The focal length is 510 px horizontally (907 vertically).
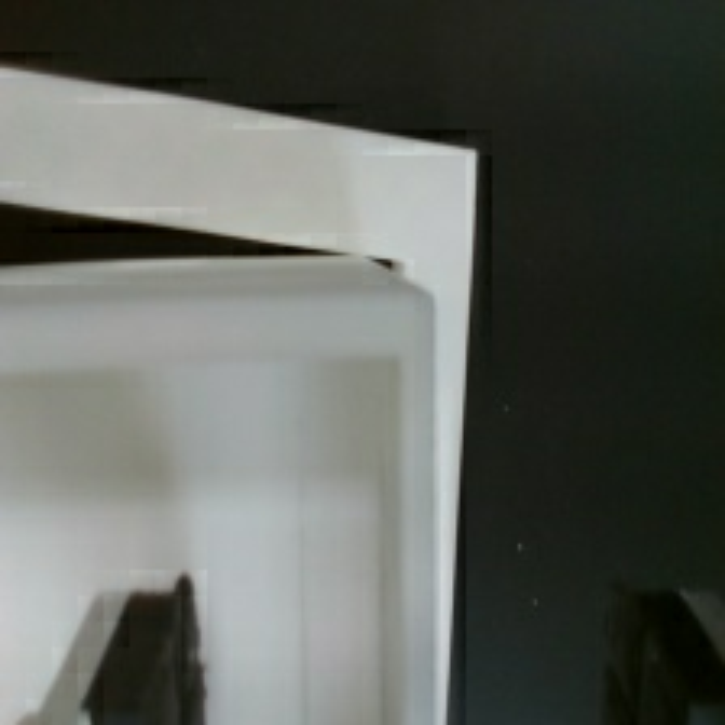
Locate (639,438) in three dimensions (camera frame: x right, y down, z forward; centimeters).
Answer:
(10.1, 1.7, 19.1)

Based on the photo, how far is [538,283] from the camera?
0.183m

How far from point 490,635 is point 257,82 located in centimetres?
13.9

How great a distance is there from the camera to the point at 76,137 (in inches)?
5.40

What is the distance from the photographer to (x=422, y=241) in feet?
0.489

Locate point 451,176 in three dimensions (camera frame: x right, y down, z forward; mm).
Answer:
(24, -30, 149)

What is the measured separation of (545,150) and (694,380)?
0.076 m

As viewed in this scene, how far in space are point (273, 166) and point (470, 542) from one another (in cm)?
10.4

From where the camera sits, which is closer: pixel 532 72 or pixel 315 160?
pixel 315 160

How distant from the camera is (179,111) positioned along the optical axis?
0.139m

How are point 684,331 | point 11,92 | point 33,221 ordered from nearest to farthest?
point 11,92
point 33,221
point 684,331

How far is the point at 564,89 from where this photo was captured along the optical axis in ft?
0.589

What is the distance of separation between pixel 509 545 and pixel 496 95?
3.60 inches

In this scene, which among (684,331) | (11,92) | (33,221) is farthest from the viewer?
(684,331)

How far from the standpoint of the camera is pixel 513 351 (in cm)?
18.4

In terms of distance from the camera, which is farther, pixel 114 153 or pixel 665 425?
pixel 665 425

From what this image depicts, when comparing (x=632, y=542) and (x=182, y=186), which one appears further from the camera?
(x=632, y=542)

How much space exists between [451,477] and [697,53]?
126 mm

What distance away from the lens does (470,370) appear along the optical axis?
0.183 m

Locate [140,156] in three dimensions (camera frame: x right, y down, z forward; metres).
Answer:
(-0.062, -0.030, 0.139)

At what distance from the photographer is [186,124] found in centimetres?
13.9

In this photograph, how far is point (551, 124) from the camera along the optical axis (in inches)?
7.08

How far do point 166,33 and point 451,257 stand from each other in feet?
0.328
